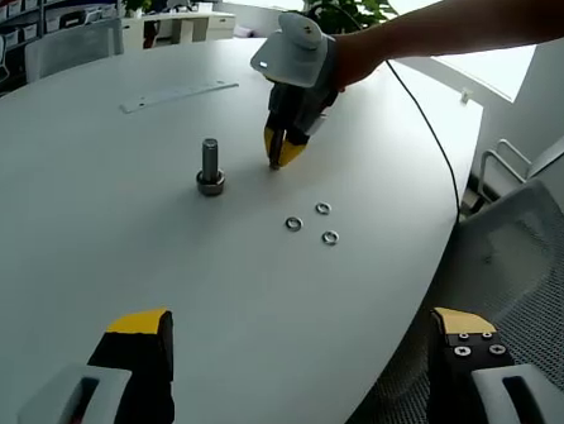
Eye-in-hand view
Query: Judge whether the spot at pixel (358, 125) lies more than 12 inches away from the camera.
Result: Yes.
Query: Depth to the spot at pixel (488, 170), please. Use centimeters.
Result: 126.5 centimeters.
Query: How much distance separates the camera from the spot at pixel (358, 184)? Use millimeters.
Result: 390 millimeters.
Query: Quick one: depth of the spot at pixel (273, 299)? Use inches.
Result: 9.3 inches.
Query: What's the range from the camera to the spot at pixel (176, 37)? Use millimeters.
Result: 2874 millimeters.
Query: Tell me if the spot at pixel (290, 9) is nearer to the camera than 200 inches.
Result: Yes.
